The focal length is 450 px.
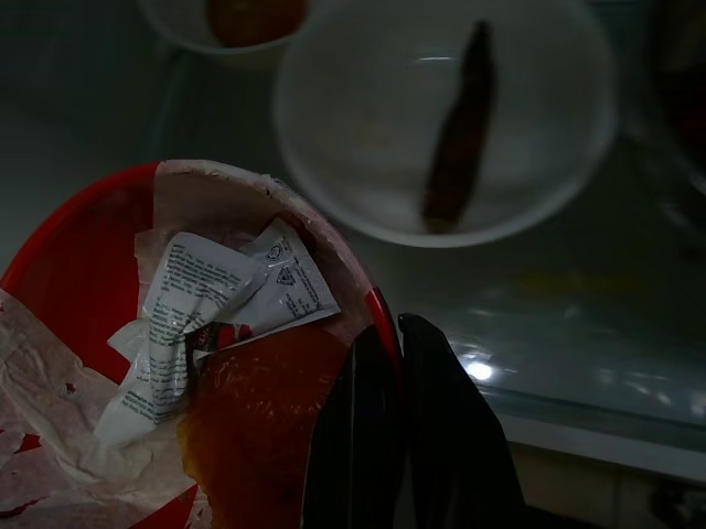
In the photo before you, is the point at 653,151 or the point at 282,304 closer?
the point at 282,304

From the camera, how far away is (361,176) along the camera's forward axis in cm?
24.5

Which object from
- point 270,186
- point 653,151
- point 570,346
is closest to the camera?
point 270,186

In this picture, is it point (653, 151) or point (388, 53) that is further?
point (388, 53)

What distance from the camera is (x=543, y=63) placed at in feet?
0.741

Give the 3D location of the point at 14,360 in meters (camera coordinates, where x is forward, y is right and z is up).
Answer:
(0.120, -0.092, -0.028)

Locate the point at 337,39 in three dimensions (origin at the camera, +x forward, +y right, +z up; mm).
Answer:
(237, -10, 117)

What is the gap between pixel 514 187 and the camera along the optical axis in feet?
0.729

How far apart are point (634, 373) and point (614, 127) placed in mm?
112

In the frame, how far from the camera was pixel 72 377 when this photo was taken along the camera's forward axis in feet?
0.425

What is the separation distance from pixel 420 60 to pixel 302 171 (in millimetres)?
105

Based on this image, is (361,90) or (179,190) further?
(361,90)

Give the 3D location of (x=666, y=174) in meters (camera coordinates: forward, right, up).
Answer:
(0.174, 0.122, 0.033)

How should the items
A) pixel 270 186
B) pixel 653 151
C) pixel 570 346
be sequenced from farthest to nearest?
pixel 570 346
pixel 653 151
pixel 270 186

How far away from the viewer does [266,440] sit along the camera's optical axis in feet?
0.374

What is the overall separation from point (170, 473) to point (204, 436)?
0.022m

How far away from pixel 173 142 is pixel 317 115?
111mm

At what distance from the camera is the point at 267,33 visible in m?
0.245

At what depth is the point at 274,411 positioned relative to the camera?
114mm

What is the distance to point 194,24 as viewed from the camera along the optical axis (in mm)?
256

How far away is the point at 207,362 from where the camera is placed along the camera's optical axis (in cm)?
12.7

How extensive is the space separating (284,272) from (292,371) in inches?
1.03

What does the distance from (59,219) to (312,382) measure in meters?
0.079
